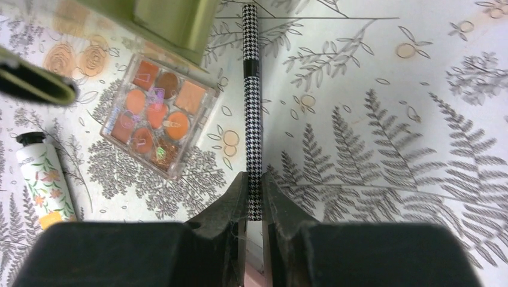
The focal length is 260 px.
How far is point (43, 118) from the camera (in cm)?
22.5
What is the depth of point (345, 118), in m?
0.141
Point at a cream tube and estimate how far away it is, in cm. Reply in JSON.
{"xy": [38, 158], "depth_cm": 19.6}
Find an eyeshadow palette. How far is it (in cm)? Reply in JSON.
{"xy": [163, 101], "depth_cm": 17.5}
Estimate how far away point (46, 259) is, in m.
0.031
